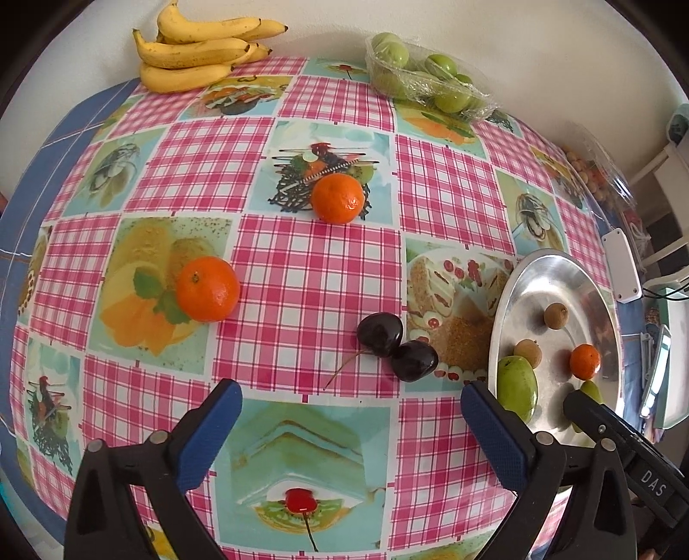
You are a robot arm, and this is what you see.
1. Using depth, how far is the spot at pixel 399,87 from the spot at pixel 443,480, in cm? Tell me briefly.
The distance from the spot at pixel 399,87 to the spot at pixel 443,480 is 39.1 centimetres.
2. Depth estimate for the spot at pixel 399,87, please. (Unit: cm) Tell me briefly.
The z-distance from the camera to the spot at pixel 399,87 is 23.1 centimetres.
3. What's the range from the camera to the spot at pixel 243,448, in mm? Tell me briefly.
The spot at pixel 243,448 lies at roughly 138 millimetres from the camera.
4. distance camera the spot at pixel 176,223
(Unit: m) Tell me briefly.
The range from the camera to the spot at pixel 176,223 is 0.169 metres.
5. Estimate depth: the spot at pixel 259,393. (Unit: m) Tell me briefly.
Relative to the camera, the spot at pixel 259,393 sits at a depth of 0.151 metres.
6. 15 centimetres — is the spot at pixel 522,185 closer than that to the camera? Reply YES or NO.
NO
